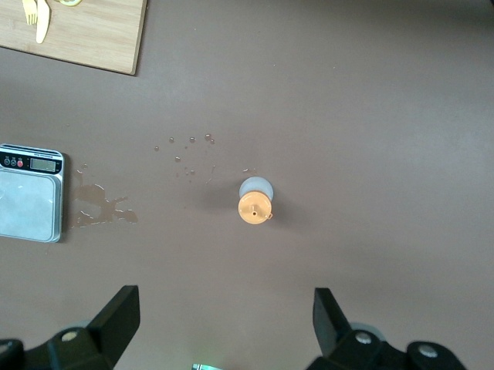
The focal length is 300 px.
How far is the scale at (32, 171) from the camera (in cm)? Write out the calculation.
Actual span ~ 19.9 cm
Opposite edges: (32, 147), (32, 240)
Span in pixels = 240 - 147 = 93 px
Distance from the camera = focal length * actual span / span in pixels = 300 * 19.9 / 93 = 64.2 cm
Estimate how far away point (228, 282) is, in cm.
66.6
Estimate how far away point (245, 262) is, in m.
0.657
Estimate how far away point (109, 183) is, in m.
0.650
